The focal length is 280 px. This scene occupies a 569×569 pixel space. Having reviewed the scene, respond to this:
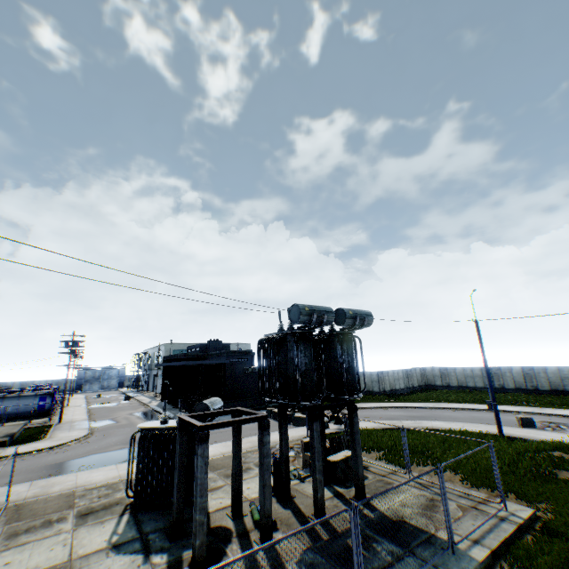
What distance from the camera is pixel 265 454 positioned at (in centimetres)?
941

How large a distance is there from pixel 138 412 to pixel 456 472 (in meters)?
37.4

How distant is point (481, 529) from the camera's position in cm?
903

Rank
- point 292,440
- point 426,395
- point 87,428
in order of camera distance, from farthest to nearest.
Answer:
1. point 426,395
2. point 87,428
3. point 292,440

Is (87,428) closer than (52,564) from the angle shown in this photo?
No

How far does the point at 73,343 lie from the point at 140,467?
94.5 feet

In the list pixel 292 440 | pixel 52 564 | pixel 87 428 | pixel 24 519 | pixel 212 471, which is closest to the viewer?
pixel 52 564

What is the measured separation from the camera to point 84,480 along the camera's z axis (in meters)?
14.5

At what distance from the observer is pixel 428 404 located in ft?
105

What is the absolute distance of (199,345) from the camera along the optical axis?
43.9m

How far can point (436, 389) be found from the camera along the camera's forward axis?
1809 inches

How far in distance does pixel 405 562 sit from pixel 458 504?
4315mm

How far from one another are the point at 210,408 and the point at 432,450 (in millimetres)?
13378

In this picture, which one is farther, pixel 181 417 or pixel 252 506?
pixel 252 506

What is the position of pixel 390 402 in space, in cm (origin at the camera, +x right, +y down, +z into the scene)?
(1329, 1474, 3559)

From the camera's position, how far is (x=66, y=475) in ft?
50.2

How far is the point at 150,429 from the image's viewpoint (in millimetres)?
12219

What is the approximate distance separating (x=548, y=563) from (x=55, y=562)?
13.6 m

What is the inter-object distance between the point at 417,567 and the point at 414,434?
12.9 meters

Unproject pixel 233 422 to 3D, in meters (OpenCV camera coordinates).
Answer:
(-1.66, 4.48, 9.21)

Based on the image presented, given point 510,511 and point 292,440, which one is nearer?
point 510,511

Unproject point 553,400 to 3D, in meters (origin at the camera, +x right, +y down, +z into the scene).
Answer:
(27.99, 12.08, 29.61)

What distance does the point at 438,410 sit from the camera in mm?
29828
